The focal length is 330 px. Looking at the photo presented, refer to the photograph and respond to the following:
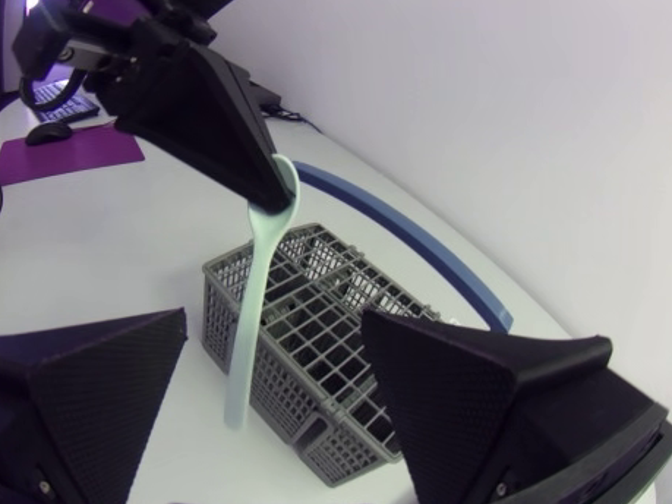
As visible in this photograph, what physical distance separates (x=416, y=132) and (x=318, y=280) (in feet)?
2.013

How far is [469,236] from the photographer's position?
0.739m

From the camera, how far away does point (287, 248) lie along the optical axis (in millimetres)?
319

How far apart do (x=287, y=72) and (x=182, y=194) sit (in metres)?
0.744

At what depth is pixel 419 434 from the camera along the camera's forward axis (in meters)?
0.075

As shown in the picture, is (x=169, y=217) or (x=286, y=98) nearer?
(x=169, y=217)

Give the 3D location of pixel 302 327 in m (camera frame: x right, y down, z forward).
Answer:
(-0.024, 0.056, 0.244)

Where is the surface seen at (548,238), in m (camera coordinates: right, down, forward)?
(0.449, -0.020, 0.596)

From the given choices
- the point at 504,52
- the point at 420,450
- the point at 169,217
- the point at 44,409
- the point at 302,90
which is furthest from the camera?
the point at 302,90

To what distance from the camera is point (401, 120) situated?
789mm

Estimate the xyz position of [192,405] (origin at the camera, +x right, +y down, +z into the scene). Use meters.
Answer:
(-0.132, 0.152, 0.277)

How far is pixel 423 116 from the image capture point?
0.739 meters

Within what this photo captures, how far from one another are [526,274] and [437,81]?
0.476 m

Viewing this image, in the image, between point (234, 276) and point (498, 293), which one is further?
point (498, 293)

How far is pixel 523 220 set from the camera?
630 mm

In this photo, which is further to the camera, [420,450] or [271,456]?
[271,456]

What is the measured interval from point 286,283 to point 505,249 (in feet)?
1.916

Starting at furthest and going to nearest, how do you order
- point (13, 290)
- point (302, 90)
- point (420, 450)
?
point (302, 90), point (13, 290), point (420, 450)

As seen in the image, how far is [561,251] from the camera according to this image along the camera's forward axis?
577 millimetres

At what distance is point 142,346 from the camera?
0.070 m

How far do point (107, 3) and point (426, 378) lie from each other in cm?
19.0

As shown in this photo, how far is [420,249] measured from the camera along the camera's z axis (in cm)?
20.6

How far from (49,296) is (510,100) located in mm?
851
